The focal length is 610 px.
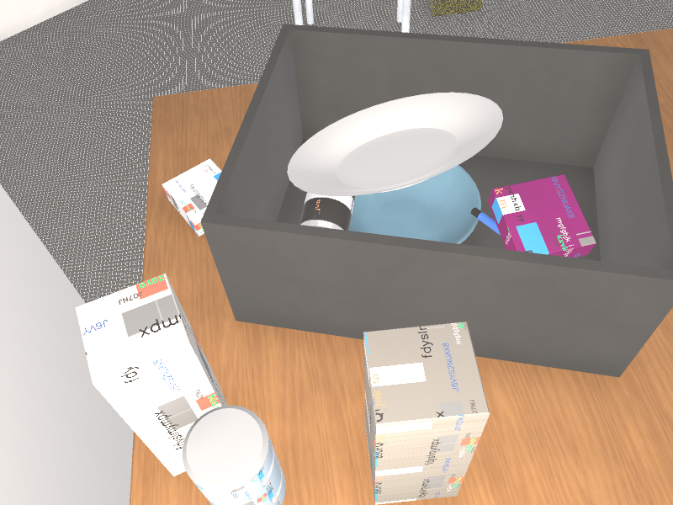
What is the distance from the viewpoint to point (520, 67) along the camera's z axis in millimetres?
677

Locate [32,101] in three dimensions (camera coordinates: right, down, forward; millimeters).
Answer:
(-1184, -588, 2360)

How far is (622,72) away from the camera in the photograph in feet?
2.158

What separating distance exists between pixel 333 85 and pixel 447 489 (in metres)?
0.477

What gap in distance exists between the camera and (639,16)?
2.501 meters

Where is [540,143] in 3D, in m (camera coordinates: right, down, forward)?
(0.255, -0.136, 0.757)

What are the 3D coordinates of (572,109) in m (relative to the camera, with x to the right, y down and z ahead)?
(0.276, -0.167, 0.708)

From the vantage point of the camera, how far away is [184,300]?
0.683 meters

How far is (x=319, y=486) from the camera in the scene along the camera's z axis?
0.555 meters

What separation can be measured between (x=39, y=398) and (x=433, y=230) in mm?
753

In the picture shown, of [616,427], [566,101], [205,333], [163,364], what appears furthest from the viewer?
[566,101]

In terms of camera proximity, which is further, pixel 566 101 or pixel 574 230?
pixel 566 101

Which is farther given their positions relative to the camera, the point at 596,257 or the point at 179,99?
the point at 179,99

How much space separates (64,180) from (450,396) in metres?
2.005

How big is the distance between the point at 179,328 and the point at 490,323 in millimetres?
294

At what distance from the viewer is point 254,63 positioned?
243.6 centimetres

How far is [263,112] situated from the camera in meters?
0.636

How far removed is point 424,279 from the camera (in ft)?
1.747

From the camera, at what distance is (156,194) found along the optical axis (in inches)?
30.82

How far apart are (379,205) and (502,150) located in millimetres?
179

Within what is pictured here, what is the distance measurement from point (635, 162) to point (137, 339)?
1.633 feet

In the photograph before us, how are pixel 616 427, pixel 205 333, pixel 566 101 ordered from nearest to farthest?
pixel 616 427, pixel 205 333, pixel 566 101

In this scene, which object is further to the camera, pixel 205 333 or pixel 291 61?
pixel 291 61
